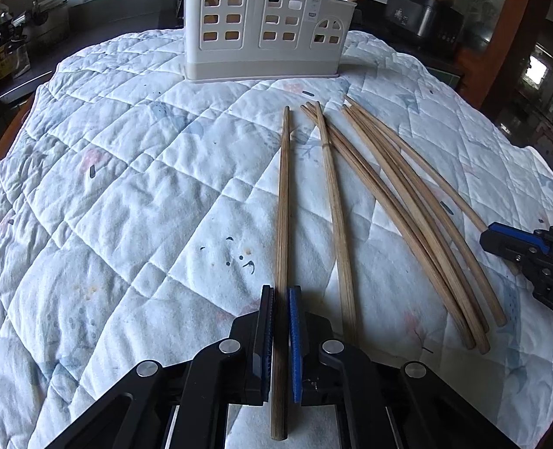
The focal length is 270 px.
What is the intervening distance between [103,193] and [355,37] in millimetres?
613

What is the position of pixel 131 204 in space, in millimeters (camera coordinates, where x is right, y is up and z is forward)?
(-90, 13, 149)

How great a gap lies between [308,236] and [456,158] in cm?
20.8

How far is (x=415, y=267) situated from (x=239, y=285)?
4.05 inches

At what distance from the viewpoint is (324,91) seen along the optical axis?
0.27 meters

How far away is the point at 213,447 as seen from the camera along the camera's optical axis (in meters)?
0.04

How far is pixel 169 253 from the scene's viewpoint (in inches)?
5.24

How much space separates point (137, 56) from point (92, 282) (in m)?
0.36

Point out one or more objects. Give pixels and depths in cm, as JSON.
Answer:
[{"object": "white quilted cloth", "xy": [106, 215], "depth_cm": 14.2}, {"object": "beige utensil holder", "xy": [267, 20], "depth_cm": 21.2}]

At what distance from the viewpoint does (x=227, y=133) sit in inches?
7.75

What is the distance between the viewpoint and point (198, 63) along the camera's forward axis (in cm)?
23.3

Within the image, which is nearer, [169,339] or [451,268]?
[169,339]

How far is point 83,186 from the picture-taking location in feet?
0.50

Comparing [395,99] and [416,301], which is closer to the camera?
[416,301]

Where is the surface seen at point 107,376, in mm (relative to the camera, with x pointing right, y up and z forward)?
(-79, -70, 91)

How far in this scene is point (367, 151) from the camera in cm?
20.9

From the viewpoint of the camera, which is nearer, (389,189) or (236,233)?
(236,233)

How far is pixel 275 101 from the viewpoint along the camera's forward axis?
237mm
